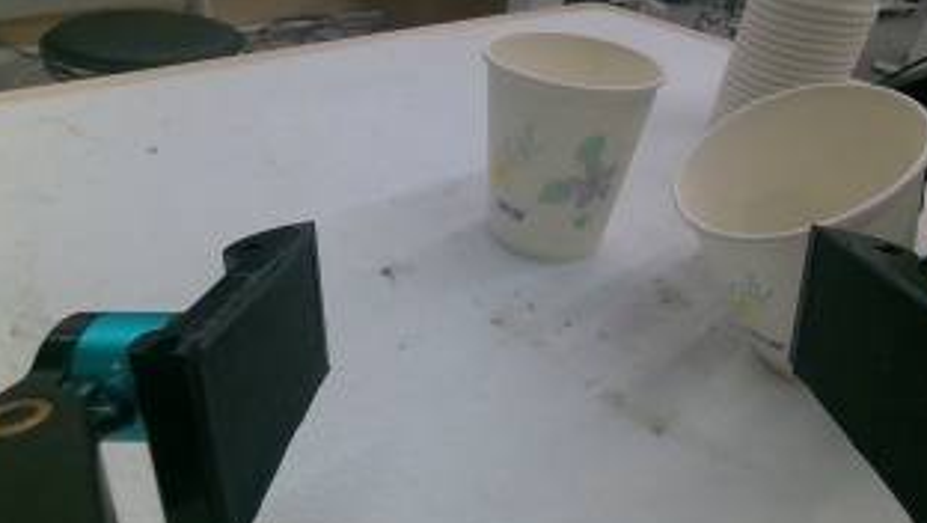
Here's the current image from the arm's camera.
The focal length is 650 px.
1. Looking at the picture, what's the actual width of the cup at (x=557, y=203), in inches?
2.3 inches
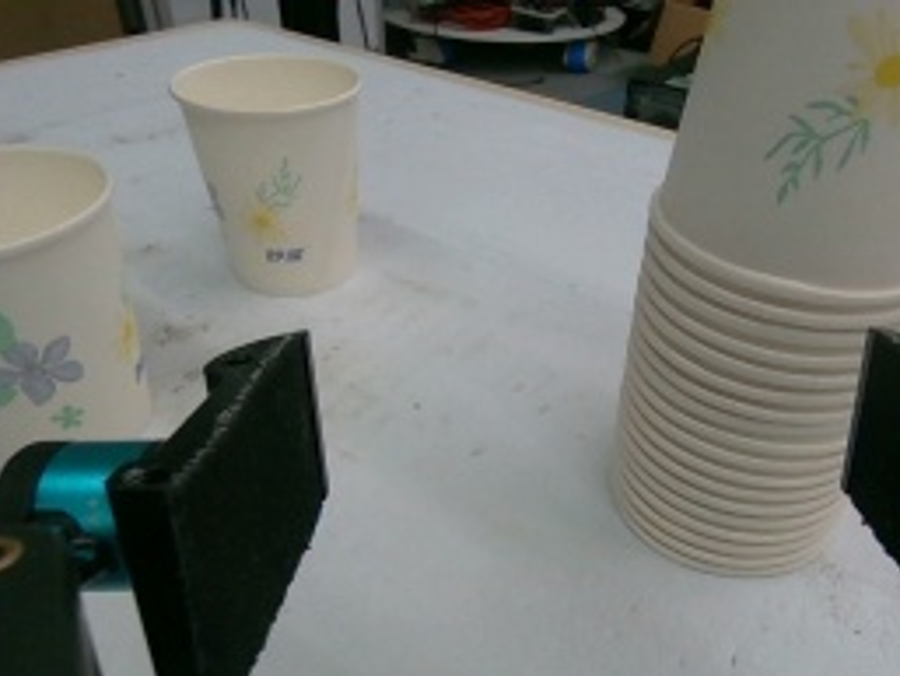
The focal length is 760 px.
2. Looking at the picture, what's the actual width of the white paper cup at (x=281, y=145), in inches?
2.2 inches
